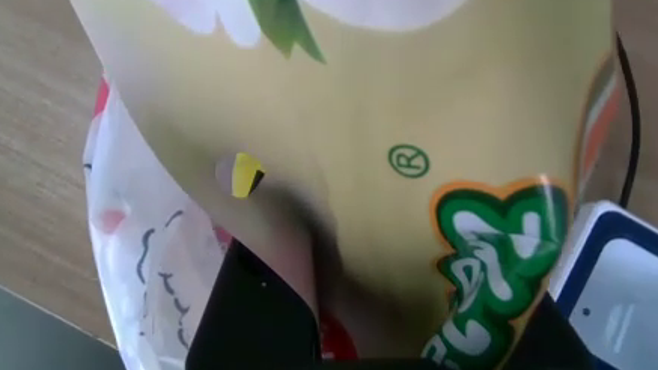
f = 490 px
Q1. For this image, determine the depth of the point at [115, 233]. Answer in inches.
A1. Around 5.6 in.

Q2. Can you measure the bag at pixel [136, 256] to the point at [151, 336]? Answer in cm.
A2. Around 2.3 cm.

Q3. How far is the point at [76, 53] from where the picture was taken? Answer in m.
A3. Around 0.307 m.

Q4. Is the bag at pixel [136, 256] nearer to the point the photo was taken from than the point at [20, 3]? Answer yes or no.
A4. Yes.

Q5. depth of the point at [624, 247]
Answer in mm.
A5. Around 267 mm.

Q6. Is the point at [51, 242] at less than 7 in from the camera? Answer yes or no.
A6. No.

